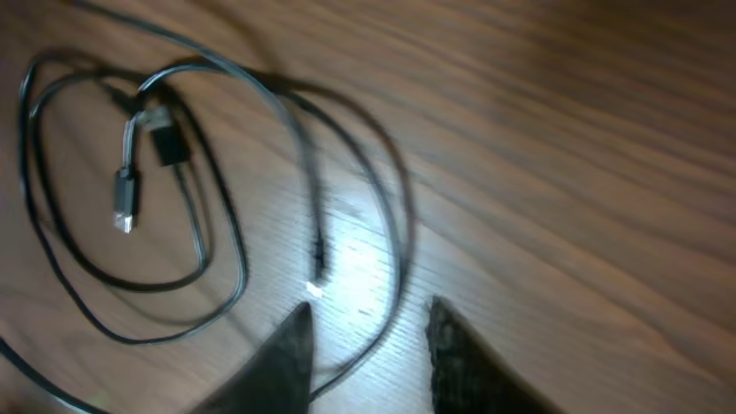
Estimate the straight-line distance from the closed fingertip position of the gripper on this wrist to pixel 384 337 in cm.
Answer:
13.1

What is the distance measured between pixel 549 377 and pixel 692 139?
0.131 m

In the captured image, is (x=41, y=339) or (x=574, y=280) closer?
(x=574, y=280)

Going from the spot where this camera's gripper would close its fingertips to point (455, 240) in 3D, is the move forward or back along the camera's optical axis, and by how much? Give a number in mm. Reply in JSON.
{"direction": "forward", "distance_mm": 94}

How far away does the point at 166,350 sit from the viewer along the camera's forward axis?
280 mm

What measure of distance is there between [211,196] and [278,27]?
10.6cm

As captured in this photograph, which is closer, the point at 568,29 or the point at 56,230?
the point at 568,29

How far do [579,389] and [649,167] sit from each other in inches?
4.62

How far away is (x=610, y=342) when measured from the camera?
7.09 inches

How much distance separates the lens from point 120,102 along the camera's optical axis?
22.6cm

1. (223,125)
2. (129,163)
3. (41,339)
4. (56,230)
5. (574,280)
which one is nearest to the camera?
(574,280)

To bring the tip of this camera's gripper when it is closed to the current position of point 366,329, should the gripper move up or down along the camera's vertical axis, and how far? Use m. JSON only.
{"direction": "down", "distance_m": 0.039}

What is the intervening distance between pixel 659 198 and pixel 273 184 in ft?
0.607

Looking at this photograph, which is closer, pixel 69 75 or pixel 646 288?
pixel 646 288

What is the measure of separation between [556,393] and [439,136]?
149 millimetres

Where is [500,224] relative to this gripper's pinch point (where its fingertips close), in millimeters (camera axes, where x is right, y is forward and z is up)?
(66, 85, 25)

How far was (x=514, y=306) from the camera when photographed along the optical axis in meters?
0.189

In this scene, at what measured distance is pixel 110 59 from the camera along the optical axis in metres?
0.220

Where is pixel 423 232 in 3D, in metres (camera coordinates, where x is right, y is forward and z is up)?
(0.030, 0.193, -0.014)

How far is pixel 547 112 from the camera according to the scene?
160mm

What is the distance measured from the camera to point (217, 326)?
257 millimetres

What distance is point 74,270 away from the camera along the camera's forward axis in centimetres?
28.5

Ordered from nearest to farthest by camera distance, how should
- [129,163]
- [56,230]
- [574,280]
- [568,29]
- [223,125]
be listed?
[568,29]
[574,280]
[223,125]
[129,163]
[56,230]

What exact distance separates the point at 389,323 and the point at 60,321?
0.287m

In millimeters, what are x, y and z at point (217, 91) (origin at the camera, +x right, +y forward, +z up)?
(-81, 205, 63)

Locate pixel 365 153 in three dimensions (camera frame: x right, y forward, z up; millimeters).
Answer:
(0, 190, 26)

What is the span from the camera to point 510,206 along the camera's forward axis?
0.176 meters
